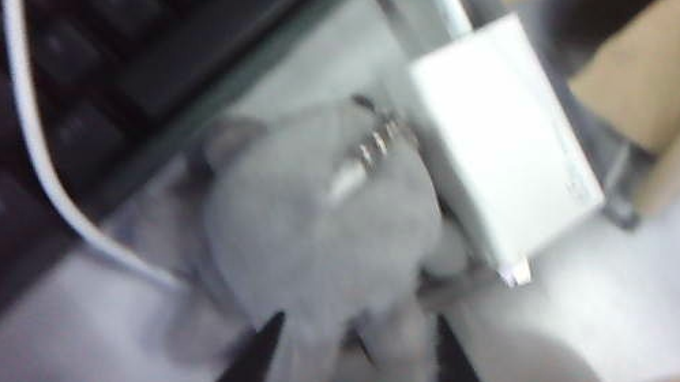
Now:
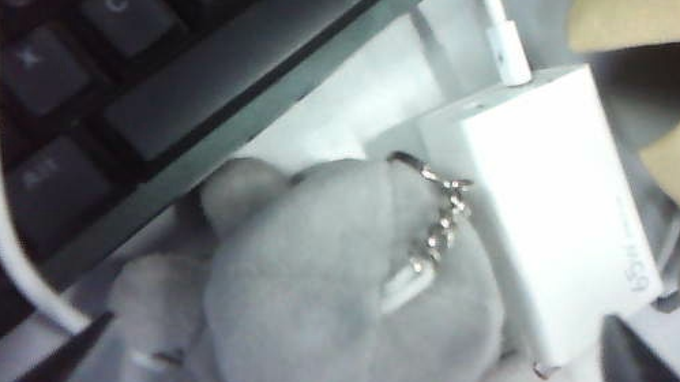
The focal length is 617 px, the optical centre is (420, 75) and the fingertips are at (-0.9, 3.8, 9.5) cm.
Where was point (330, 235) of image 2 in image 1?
[288, 152]
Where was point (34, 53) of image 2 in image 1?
[57, 39]
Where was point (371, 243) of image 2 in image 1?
[320, 154]
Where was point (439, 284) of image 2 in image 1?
[374, 181]
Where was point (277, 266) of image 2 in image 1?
[250, 179]
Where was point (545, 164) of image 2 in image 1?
[485, 98]
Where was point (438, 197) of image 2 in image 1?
[376, 120]
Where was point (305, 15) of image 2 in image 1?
out of view
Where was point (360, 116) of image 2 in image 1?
[335, 80]
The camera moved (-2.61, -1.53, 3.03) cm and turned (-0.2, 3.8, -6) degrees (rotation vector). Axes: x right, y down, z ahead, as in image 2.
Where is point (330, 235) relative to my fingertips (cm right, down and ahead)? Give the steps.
In image 1: (288, 152)
Lens distortion: small
Without the rotation = (288, 152) rotated by (0.2, -3.8, 6) degrees = (237, 134)
Parallax in y = 134 − 235 = -101 px
Pixels from centre = 134 − 75 = 59 px
Depth = (focal length × move down − pixels from centre × move ahead) ÷ parallax = (617 × (-1.53) − 59 × 3.03) ÷ (-101) = (-944.01 − 178.77) ÷ (-101) = -1122.78 ÷ (-101) = 11.1 cm
Right of the camera = (x − centre x) × depth ÷ focal length = (330 − 420) × 11.1 ÷ 617 = -1.6 cm
Down from the camera = (y − centre y) × depth ÷ focal length = (235 − 75) × 11.1 ÷ 617 = 2.9 cm
From the fingertips = (right, down, depth) − fingertips = (-1.6, 2.9, 11.1) − (-0.9, 3.8, 9.5) = (-0.7, -0.9, 1.6) cm
Between the fingers? no
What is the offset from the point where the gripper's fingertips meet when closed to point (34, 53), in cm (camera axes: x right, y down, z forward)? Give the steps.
In image 1: (57, 39)
Lens distortion: small
Without the rotation = (57, 39) rotated by (0.2, -3.8, 6) degrees = (6, -6)
Parallax in y = -6 − 53 = -59 px
Pixels from centre = -6 − 75 = -81 px
Depth = (focal length × move down − pixels from centre × move ahead) ÷ parallax = (617 × (-1.53) − (-81) × 3.03) ÷ (-59) = (-944.01 − (-245.43)) ÷ (-59) = -698.58 ÷ (-59) = 11.8 cm
Right of the camera = (x − centre x) × depth ÷ focal length = (34 − 420) × 11.8 ÷ 617 = -7.4 cm
Down from the camera = (y − centre y) × depth ÷ focal length = (53 − 75) × 11.8 ÷ 617 = -0.4 cm
From the fingertips = (right, down, depth) − fingertips = (-7.4, -0.4, 11.8) − (-0.9, 3.8, 9.5) = (-6.5, -4.2, 2.3) cm
Between the fingers? no
